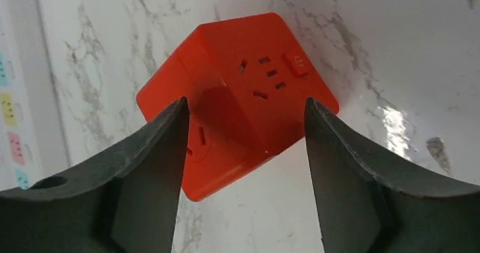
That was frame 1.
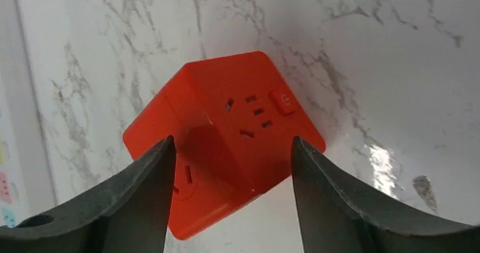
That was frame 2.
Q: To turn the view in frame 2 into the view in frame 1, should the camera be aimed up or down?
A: down
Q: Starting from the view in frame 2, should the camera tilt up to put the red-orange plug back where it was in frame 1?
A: no
